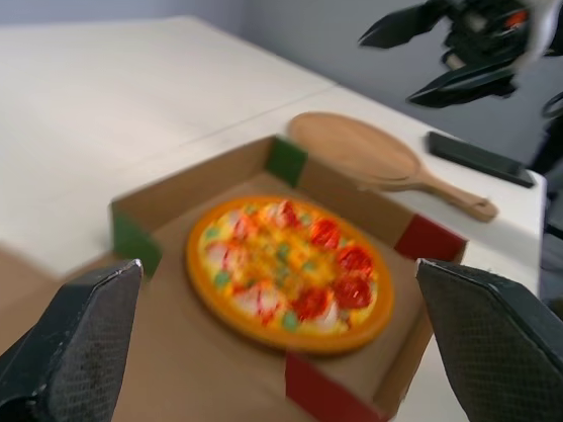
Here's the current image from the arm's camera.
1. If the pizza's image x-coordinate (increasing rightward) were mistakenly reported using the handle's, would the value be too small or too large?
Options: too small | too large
too large
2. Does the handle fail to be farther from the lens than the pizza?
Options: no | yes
no
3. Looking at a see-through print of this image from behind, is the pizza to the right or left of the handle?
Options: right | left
right
